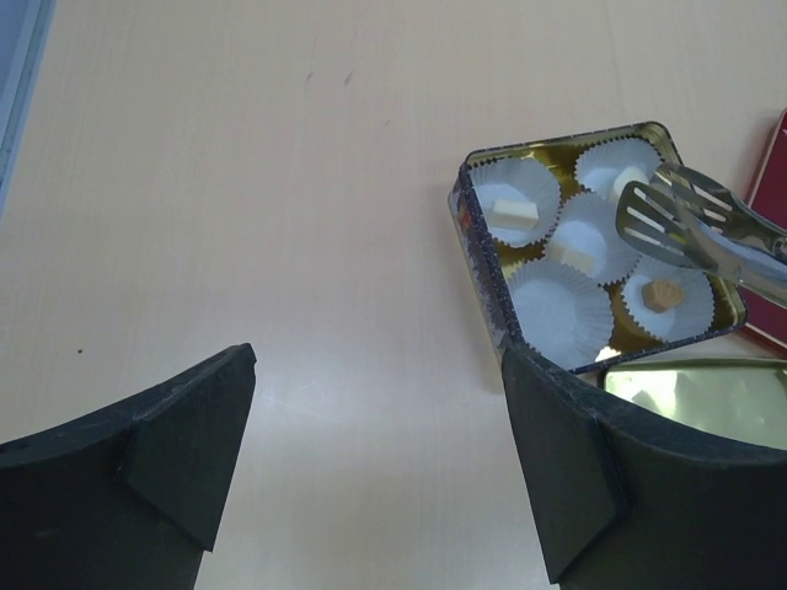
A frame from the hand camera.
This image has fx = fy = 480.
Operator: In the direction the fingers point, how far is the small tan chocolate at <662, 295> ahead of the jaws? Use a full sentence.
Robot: The forward offset of the small tan chocolate at <662, 295> from the gripper's fingertips along the tool axis is 6.0in.
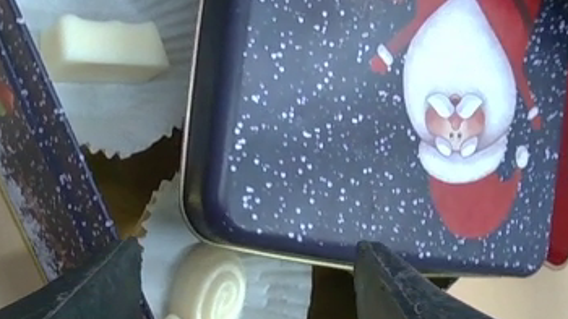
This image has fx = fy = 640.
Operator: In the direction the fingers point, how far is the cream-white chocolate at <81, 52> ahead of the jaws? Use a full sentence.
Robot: The forward offset of the cream-white chocolate at <81, 52> from the gripper's fingertips along the tool axis is 2.5in.
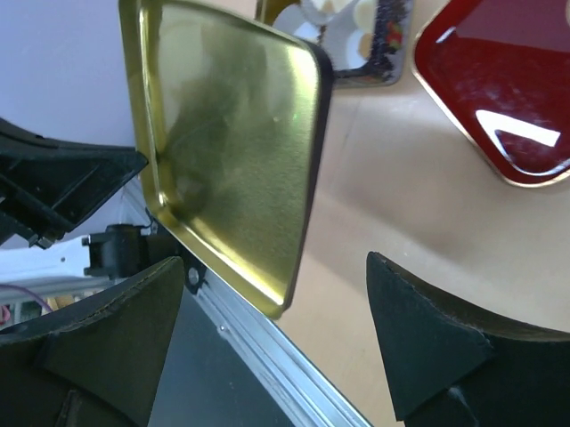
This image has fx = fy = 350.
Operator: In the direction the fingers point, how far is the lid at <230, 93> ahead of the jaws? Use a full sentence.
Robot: The forward offset of the lid at <230, 93> from the gripper's fingertips along the tool axis is 4.5in.
